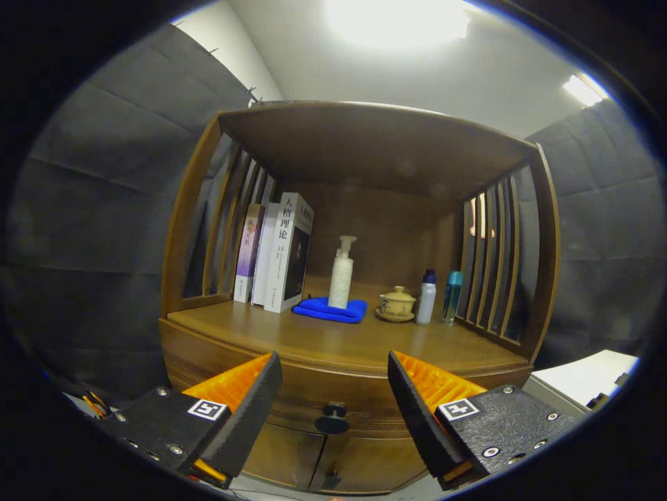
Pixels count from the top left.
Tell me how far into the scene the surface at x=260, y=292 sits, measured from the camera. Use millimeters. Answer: Approximately 439 mm.
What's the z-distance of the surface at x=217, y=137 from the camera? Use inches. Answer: Somewhere near 12.0 in.
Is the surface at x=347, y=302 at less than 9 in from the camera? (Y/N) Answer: N
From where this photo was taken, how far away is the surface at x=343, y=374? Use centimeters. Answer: I'd say 21.8 cm.
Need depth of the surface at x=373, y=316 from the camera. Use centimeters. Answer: About 48.6 cm from the camera.
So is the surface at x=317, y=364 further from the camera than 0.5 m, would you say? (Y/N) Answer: N
